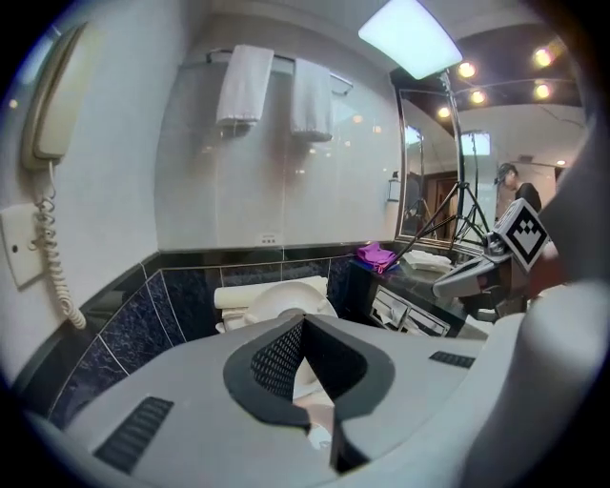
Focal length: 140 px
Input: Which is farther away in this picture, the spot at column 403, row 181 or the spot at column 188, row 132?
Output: The spot at column 403, row 181 is farther.
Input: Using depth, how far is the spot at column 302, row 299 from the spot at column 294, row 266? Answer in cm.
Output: approx 20.3 centimeters
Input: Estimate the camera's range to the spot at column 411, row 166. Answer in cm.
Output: Depth: 77.7 centimeters.
